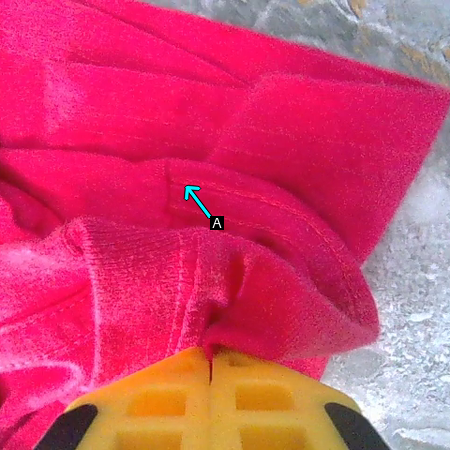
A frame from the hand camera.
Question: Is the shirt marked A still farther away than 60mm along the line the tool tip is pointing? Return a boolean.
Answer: false

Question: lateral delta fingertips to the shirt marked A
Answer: The lateral offset of the shirt marked A from the gripper fingertips is 7mm to the left.

